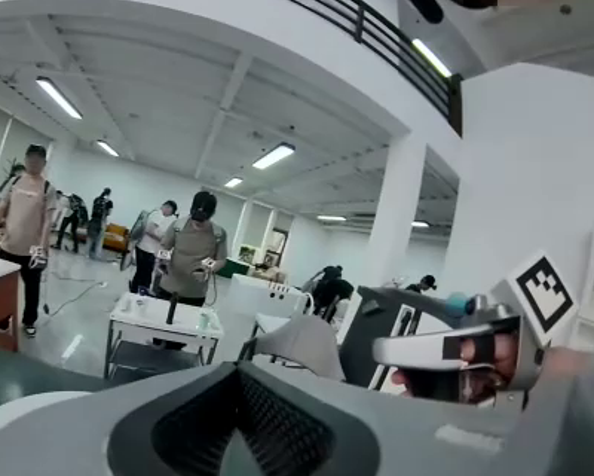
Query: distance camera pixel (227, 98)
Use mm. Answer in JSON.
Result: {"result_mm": 2062}
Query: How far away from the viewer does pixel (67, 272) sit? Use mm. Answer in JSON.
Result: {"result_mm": 2367}
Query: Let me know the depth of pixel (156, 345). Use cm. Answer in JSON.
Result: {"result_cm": 134.7}
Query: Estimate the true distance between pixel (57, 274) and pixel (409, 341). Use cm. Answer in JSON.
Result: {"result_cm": 423.8}
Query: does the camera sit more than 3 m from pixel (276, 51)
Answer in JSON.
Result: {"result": false}
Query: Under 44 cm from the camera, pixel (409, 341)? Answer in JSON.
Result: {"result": true}
